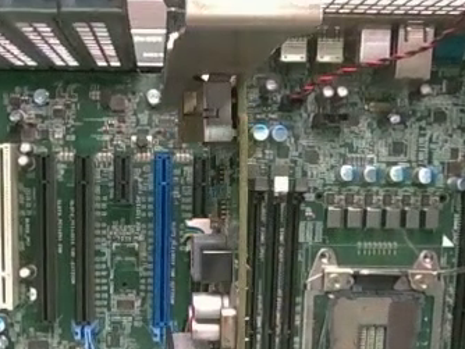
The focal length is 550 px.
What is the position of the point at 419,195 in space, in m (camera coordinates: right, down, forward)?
(0.099, 0.012, 0.307)

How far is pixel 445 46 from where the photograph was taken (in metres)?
0.297

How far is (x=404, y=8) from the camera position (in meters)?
0.256

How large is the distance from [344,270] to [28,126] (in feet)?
0.601

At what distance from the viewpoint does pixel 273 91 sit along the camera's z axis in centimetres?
29.2

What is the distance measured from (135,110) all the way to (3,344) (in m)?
0.144

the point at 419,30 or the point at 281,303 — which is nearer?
the point at 419,30

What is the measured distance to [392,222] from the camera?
0.299m

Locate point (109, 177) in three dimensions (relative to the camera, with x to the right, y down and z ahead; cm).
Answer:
(-6.5, 0.1, 28.5)

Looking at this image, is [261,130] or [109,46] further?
[261,130]

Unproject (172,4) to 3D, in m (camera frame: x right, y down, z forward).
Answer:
(-0.020, -0.055, 0.183)

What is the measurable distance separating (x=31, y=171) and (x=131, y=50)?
0.089 meters

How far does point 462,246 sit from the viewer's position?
0.307 meters

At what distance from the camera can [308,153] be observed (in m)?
0.299

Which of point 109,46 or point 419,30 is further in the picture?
point 419,30

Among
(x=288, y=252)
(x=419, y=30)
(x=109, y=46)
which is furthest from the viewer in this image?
(x=288, y=252)

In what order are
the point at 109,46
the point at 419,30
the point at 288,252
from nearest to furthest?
the point at 109,46, the point at 419,30, the point at 288,252

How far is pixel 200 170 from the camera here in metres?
0.288

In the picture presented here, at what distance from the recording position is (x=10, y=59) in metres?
0.253

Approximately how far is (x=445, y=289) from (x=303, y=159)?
10.6 centimetres

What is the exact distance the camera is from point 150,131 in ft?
0.945

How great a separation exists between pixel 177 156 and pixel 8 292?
0.112 m

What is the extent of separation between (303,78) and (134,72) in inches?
3.47
